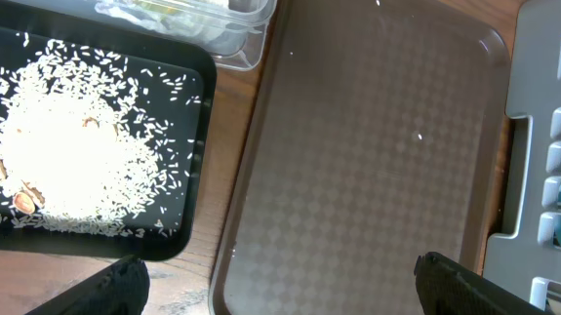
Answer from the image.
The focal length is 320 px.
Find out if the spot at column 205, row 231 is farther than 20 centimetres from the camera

Yes

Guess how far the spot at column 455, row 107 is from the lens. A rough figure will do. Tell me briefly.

About 39 centimetres.

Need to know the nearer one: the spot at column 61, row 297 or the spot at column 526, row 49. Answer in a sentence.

That's the spot at column 61, row 297.

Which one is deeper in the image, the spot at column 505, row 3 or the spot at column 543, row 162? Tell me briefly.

the spot at column 505, row 3

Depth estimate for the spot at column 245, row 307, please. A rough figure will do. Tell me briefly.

31 centimetres from the camera.

